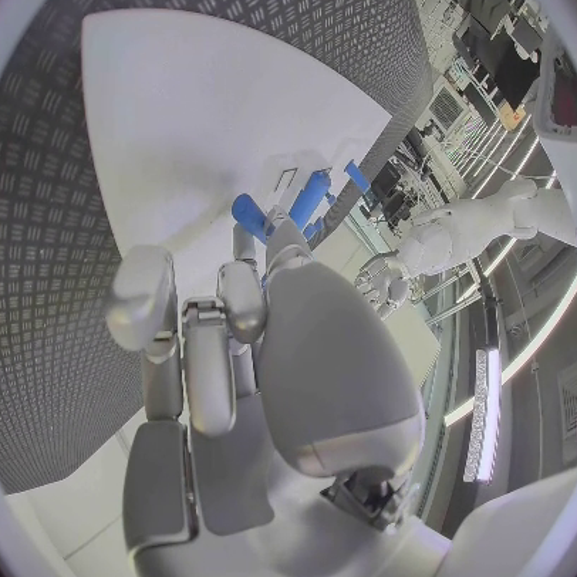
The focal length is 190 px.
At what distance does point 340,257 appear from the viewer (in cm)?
128.4

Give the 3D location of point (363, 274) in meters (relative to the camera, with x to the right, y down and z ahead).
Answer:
(0.166, -0.023, 0.406)

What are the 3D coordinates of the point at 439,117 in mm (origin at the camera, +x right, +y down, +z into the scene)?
(1898, -1676, 1539)

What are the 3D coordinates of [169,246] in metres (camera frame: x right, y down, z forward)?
(-0.080, -0.022, 0.114)

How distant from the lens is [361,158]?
28.3 centimetres

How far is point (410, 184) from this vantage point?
1399mm

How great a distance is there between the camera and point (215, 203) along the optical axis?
12.1 centimetres

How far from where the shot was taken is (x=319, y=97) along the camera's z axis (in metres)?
0.114

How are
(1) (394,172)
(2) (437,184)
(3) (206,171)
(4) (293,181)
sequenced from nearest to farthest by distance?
1. (3) (206,171)
2. (4) (293,181)
3. (2) (437,184)
4. (1) (394,172)

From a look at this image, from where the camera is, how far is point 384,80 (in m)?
0.153

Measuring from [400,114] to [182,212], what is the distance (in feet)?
1.366

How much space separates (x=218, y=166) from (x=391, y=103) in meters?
0.285

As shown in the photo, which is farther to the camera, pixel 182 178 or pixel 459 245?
pixel 459 245

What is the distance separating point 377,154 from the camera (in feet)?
1.225

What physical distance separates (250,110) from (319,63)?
5.6cm

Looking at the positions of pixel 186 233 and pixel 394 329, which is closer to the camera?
pixel 186 233

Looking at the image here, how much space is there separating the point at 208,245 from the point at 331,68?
0.148 metres

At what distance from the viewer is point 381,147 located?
13.90 inches

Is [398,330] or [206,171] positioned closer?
[206,171]

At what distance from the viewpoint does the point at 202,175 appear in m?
0.095

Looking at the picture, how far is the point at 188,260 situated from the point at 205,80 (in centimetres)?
11.1

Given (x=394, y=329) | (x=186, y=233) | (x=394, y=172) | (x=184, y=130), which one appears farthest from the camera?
(x=394, y=172)
